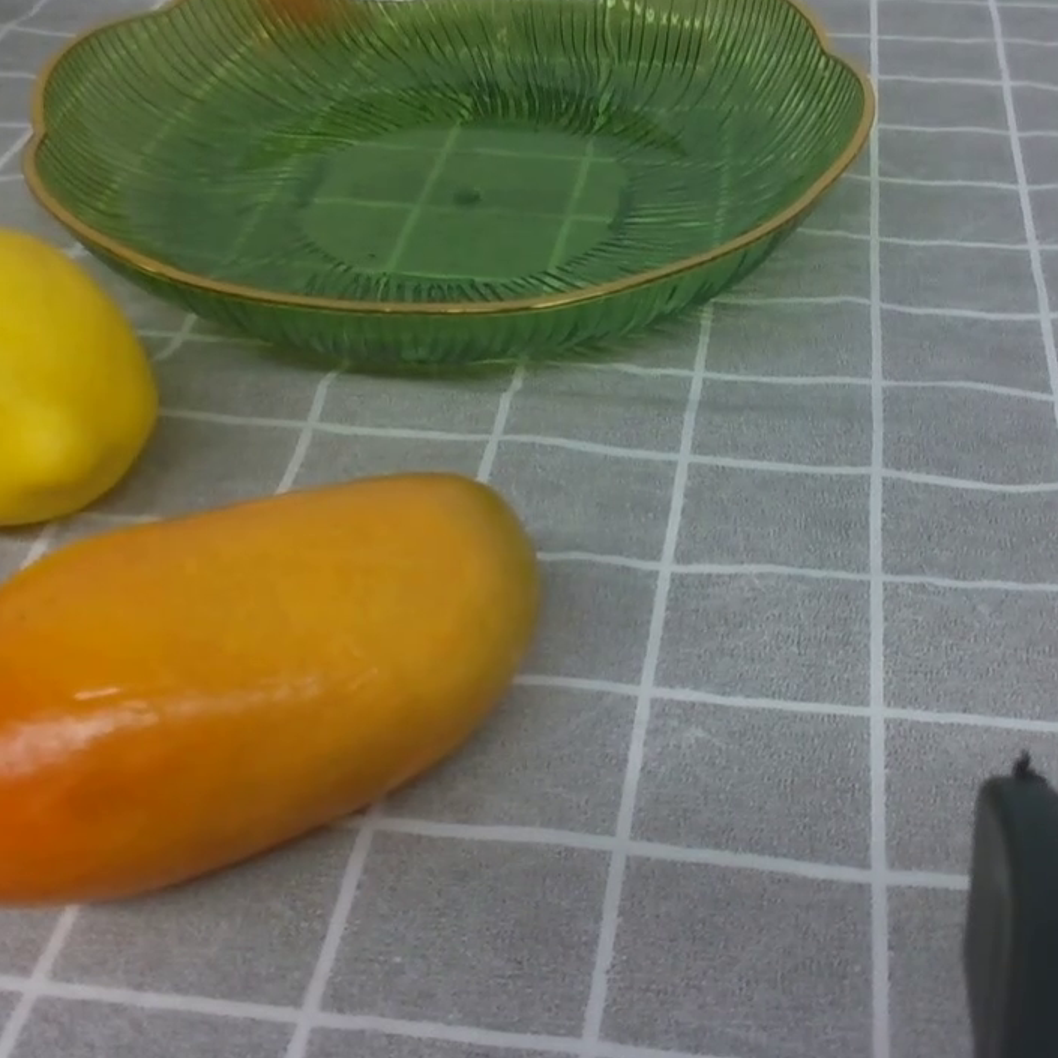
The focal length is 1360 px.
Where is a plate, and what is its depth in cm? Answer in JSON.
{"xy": [431, 176], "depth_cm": 44.4}
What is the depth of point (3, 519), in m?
0.30
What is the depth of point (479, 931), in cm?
24.4
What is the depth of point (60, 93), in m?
0.40
